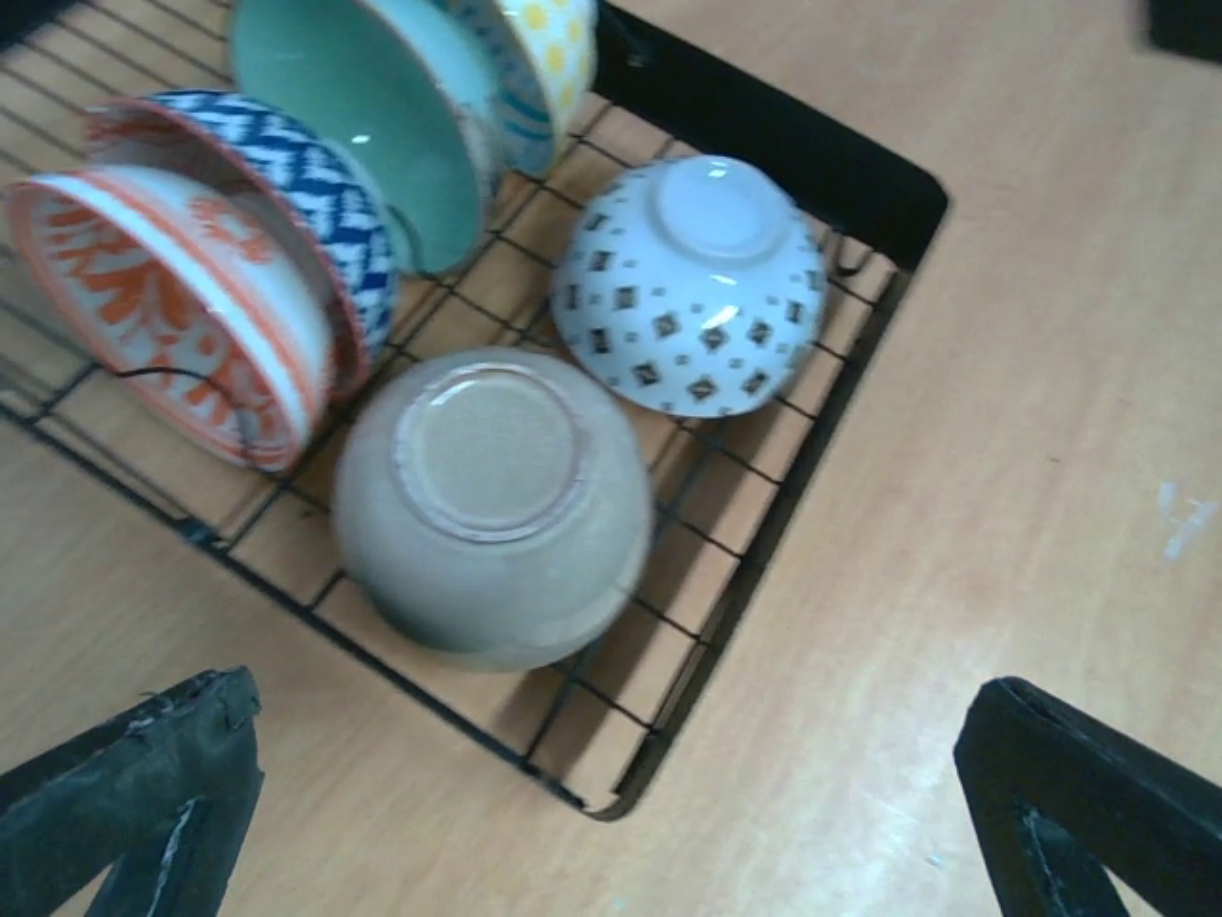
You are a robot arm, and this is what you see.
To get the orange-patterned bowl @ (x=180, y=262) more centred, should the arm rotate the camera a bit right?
no
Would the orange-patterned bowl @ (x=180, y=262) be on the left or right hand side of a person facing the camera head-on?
right
